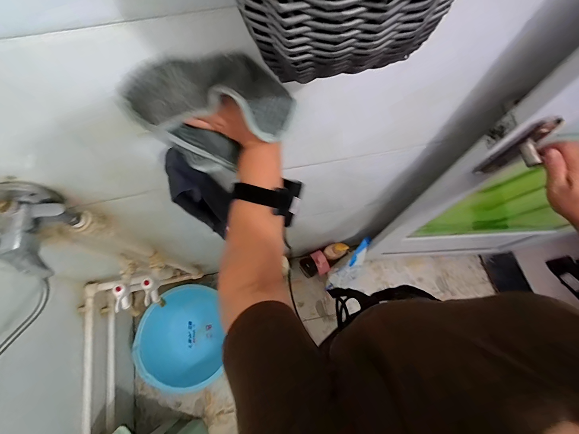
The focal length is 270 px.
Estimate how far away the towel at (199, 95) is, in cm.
34.5
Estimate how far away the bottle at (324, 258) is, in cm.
119.0
